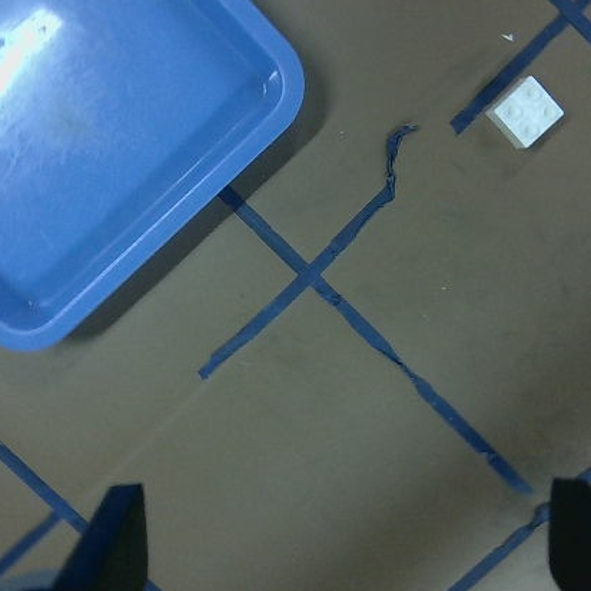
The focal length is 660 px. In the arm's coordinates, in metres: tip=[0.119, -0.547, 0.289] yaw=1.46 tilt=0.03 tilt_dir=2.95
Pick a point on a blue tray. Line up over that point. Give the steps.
Blue tray: pixel (57, 79)
Going straight down, the gripper lands at: (313, 317)
Offset right in the image ≈ -0.165 m
Offset up in the image ≈ 0.159 m
Image right, in the arm's axes = (cos(yaw), sin(yaw)) = (cos(1.46), sin(1.46)) = (0.111, 0.994)
Image up, in the arm's axes = (-sin(yaw), cos(yaw)) = (-0.994, 0.111)
Move = offset right × image right + offset up × image up = -0.165 × (0.111, 0.994) + 0.159 × (-0.994, 0.111) = (-0.176, -0.146) m
New position = tip + move = (0.119, -0.547) + (-0.176, -0.146) = (-0.057, -0.693) m
Length of the move = √((-0.176)² + (-0.146)²) = 0.229 m
Already lined up (within 0.02 m)? 0.229 ≥ 0.02, so no
